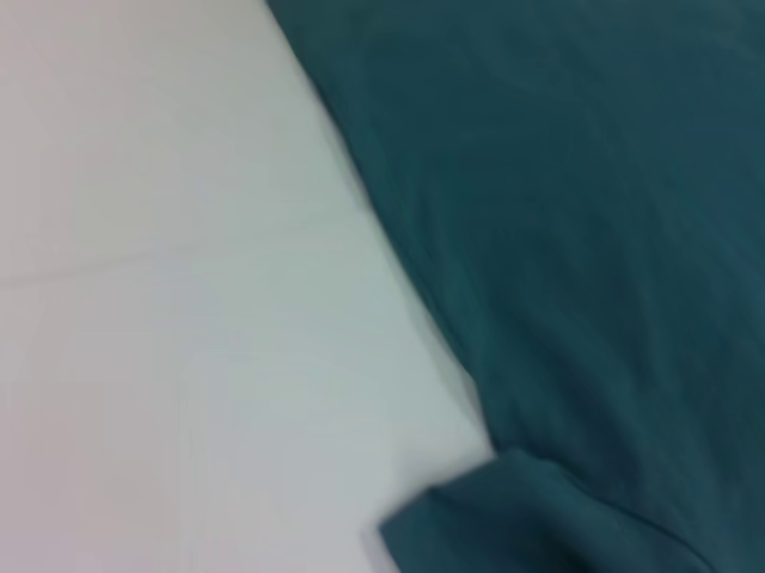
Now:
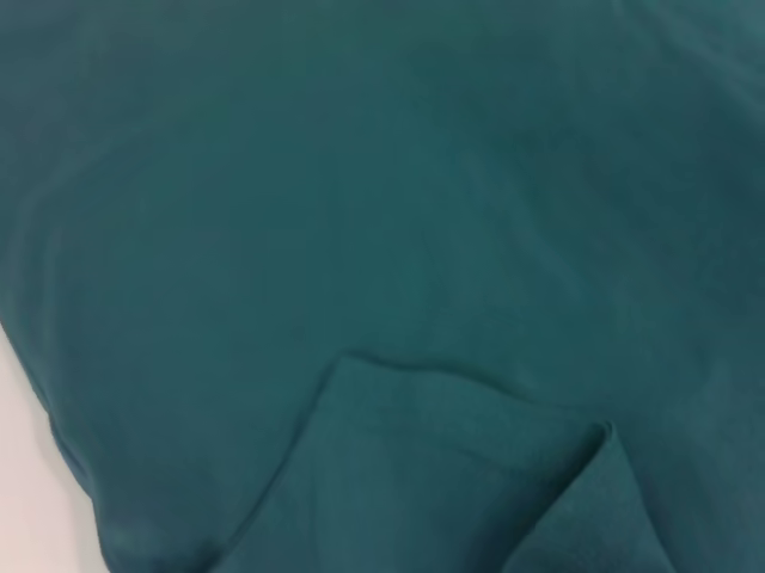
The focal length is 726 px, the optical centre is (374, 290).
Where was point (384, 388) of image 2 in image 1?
[696, 358]
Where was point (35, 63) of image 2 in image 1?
[419, 58]
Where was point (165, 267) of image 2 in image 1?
[520, 224]
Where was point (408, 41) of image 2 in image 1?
[717, 135]
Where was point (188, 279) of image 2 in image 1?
[539, 237]
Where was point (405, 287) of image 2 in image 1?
[713, 296]
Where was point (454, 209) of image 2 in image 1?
[753, 257]
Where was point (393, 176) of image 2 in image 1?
[704, 220]
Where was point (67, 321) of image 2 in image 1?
[442, 236]
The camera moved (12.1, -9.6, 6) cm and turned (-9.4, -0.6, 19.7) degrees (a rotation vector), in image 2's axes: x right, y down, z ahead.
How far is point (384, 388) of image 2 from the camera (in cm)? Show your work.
Same point in image 1: (696, 358)
Lens distortion: small
Corrected for the turn = (696, 358) rotated by (9.4, 0.6, -19.7) degrees = (692, 125)
Parallax in x = 692 - 384 = 308 px
Pixels from centre = 692 - 374 = 318 px
Depth = (focal length * move right - pixels from centre * move ahead) / parallax = (726 * 12.1 - 318 * 6) / 308 = (8784.6 - 1908) / 308 = 6876.6 / 308 = 22.3 cm
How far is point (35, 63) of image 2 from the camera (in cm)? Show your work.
Same point in image 1: (419, 58)
Lens distortion: small
Corrected for the turn = (419, 58) rotated by (9.4, 0.6, -19.7) degrees = (322, -83)
Parallax in x = 322 - 35 = 287 px
Pixels from centre = 322 - 374 = -52 px
Depth = (focal length * move right - pixels from centre * move ahead) / parallax = (726 * 12.1 - (-52) * 6) / 287 = (8784.6 - (-312)) / 287 = 9096.6 / 287 = 31.7 cm
